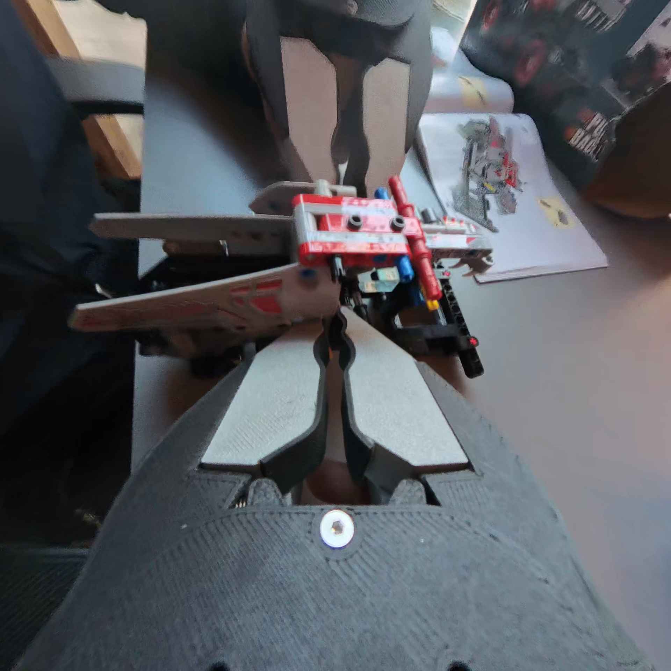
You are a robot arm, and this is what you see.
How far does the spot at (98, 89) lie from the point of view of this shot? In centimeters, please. 34.4
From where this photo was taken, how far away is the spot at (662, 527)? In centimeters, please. 15.6
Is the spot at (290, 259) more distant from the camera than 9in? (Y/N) N
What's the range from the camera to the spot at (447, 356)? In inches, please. 7.0
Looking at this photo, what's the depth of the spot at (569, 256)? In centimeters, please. 23.5
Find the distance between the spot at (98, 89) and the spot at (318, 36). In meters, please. 0.387
